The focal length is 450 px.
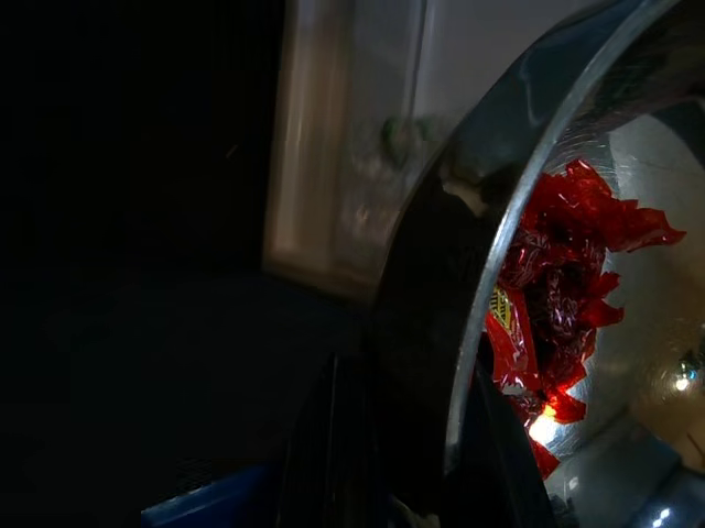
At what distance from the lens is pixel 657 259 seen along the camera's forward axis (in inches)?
6.34

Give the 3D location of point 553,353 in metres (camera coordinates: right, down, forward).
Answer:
(0.065, 0.031, 0.145)

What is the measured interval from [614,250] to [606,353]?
0.05m

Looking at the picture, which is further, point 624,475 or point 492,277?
point 624,475

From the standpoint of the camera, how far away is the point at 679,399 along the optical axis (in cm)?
17.2

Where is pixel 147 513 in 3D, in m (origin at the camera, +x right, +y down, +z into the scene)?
(-0.035, 0.044, 0.077)

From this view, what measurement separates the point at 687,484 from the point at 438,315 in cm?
18.2

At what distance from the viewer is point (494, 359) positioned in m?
0.13

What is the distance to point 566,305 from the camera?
14.1 cm

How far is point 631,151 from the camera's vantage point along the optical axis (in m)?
0.14

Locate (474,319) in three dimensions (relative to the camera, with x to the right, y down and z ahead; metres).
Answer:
(0.018, 0.009, 0.065)

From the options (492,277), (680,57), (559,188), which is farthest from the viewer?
(559,188)

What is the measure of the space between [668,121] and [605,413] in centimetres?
11.2

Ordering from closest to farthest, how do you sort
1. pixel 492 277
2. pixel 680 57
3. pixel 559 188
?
pixel 492 277 < pixel 680 57 < pixel 559 188

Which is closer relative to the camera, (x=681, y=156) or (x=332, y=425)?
(x=332, y=425)

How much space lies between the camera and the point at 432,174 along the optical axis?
8.0 centimetres

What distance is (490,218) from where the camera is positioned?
64mm

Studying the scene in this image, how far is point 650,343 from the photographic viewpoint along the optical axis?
0.566 ft

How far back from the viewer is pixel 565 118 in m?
0.06

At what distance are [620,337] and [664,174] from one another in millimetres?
64

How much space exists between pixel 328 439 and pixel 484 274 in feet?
0.11
